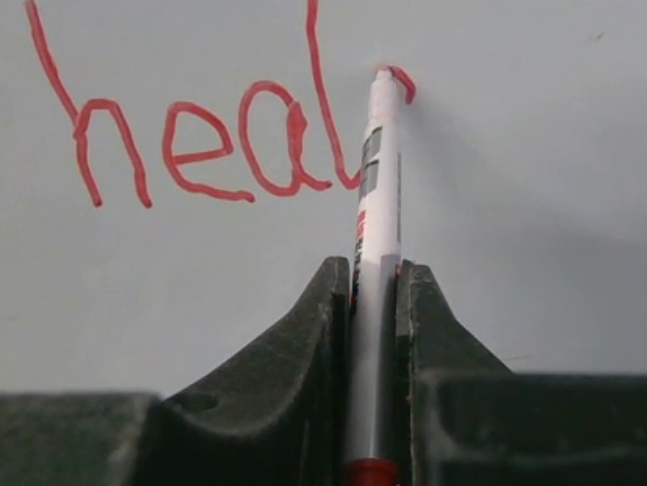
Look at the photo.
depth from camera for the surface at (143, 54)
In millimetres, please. approximately 193 mm
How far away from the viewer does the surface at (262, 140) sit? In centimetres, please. approximately 20.8 cm
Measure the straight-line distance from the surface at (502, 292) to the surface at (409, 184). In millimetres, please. approximately 61 mm
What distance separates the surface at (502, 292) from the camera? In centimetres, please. approximately 24.9 cm
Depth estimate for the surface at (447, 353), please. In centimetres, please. approximately 9.5 cm
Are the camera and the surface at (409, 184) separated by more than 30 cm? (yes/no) no
